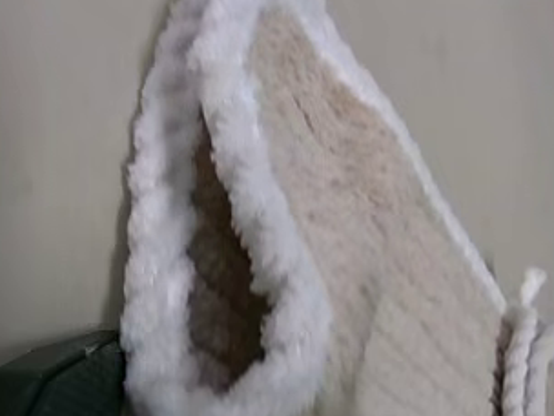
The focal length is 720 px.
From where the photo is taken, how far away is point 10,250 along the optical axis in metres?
0.092

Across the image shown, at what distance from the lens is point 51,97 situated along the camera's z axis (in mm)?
104

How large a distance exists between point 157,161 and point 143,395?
35mm

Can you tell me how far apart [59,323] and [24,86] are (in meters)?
0.033

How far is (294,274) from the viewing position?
9.6 cm

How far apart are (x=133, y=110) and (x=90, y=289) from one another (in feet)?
0.102

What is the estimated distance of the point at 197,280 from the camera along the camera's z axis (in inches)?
4.10

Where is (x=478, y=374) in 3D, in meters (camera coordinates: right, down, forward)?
(0.064, 0.053, 0.222)

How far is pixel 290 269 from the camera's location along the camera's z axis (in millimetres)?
96

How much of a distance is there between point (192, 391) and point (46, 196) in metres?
0.033

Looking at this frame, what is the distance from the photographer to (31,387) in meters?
0.071

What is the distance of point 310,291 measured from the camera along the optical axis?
0.316 feet

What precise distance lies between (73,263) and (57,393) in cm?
2.8

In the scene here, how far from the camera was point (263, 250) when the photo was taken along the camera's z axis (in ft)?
0.322

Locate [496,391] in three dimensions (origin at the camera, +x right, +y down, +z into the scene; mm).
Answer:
(75, 62, 237)

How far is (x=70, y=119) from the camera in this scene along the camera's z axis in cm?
10.5

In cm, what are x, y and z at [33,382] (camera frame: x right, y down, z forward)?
(-2.5, 1.8, 7.2)
